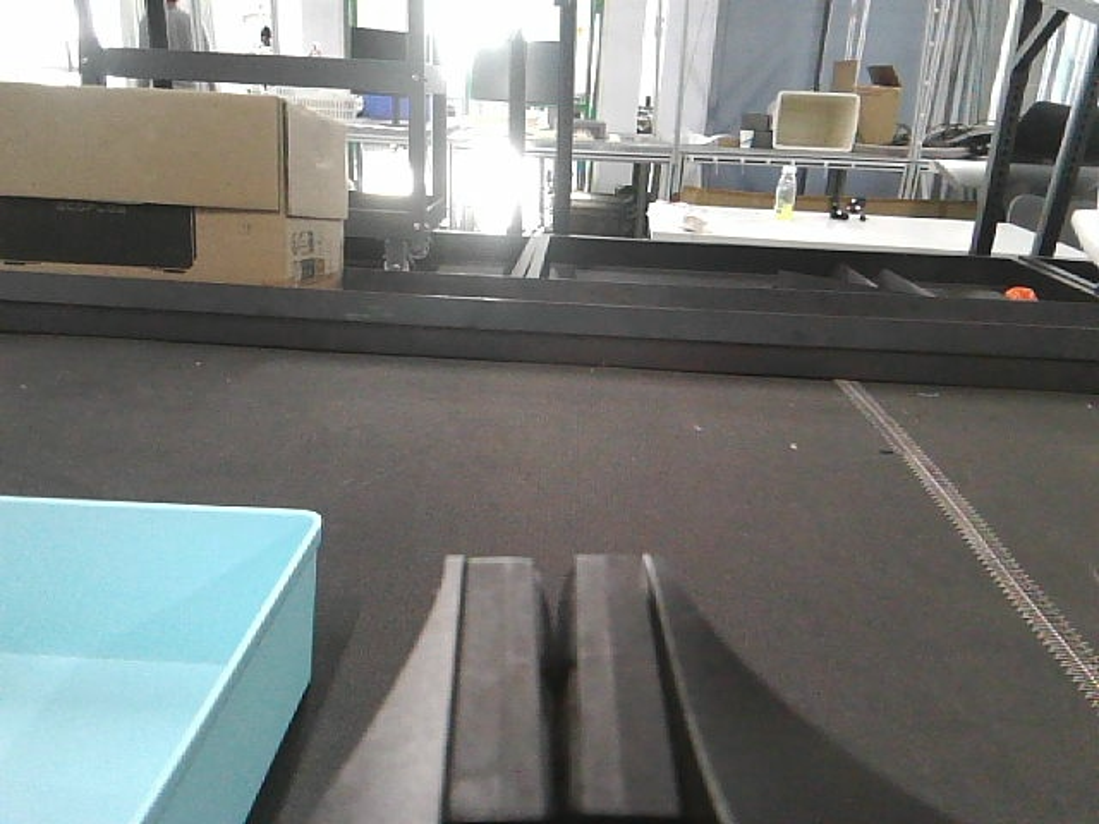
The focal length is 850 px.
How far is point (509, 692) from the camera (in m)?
0.086
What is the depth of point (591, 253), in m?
1.873
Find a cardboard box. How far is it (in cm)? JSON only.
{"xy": [124, 181], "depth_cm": 99.1}
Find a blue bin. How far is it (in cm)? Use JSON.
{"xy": [158, 618], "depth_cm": 49.9}
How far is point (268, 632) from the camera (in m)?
0.401
